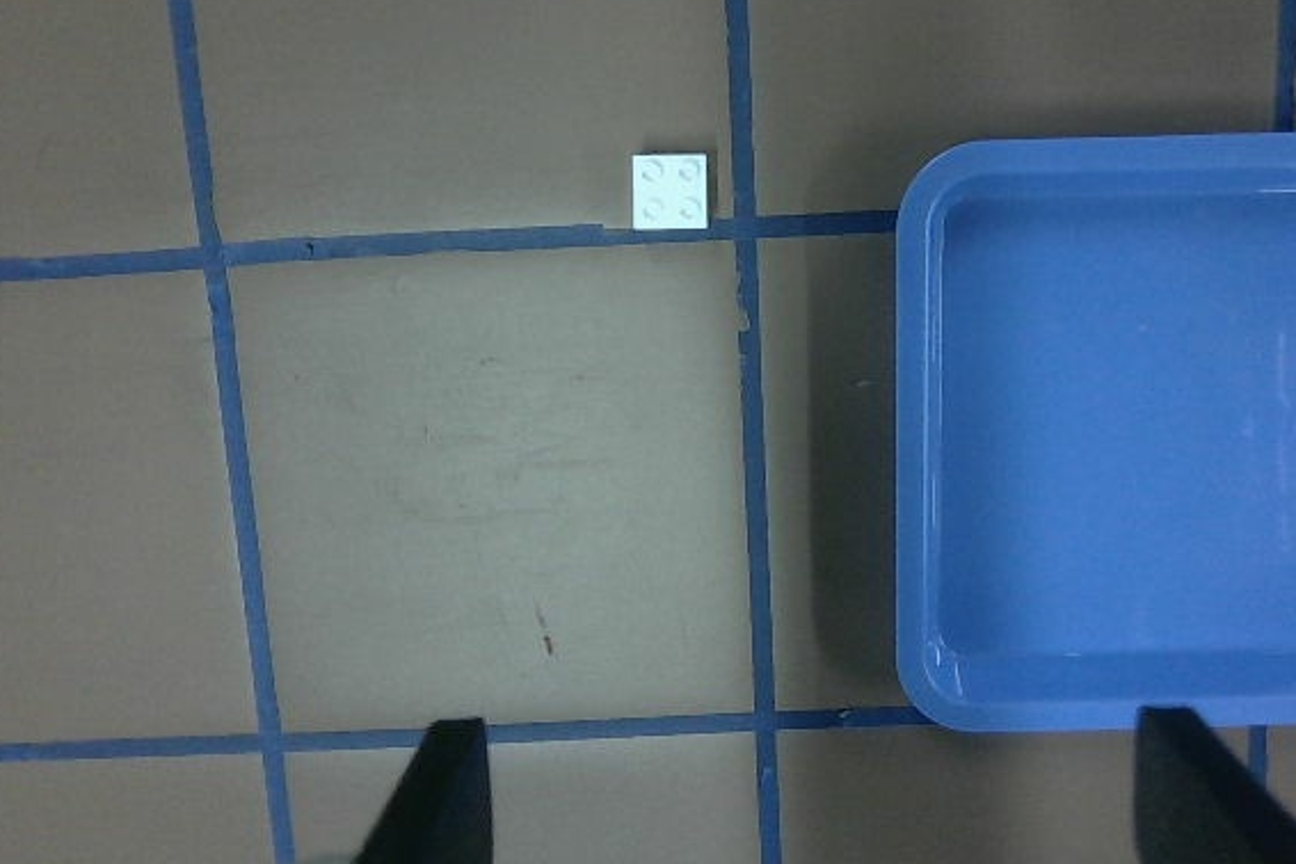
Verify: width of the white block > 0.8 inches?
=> yes
